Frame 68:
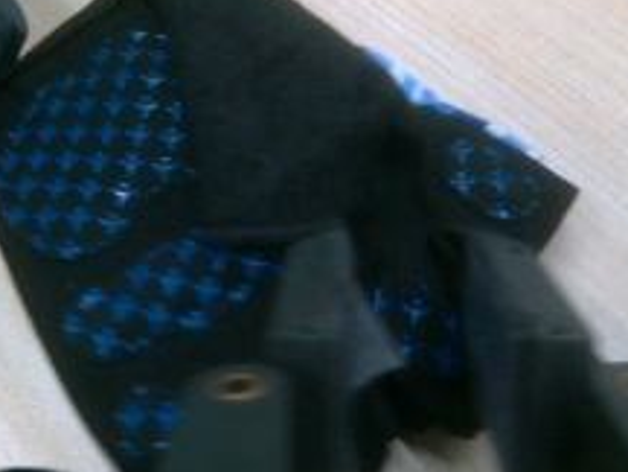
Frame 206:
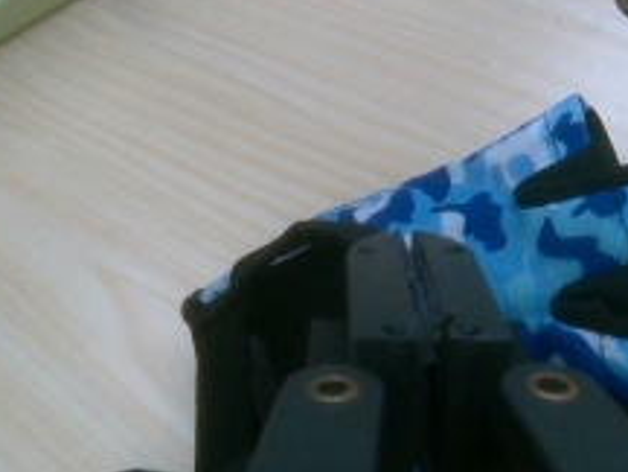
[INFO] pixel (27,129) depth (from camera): 26.3 centimeters
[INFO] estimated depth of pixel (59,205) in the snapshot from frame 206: 23.6 centimeters
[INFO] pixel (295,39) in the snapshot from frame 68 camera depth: 11.5 centimeters
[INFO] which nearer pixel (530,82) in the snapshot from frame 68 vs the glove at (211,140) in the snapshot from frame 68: the glove at (211,140) in the snapshot from frame 68
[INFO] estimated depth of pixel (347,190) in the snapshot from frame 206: 23.1 centimeters
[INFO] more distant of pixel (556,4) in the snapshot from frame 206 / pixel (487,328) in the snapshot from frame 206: pixel (556,4) in the snapshot from frame 206
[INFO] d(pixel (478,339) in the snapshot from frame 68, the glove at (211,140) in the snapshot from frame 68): 5.3 centimeters
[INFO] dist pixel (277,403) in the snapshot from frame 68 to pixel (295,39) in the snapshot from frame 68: 7.2 centimeters
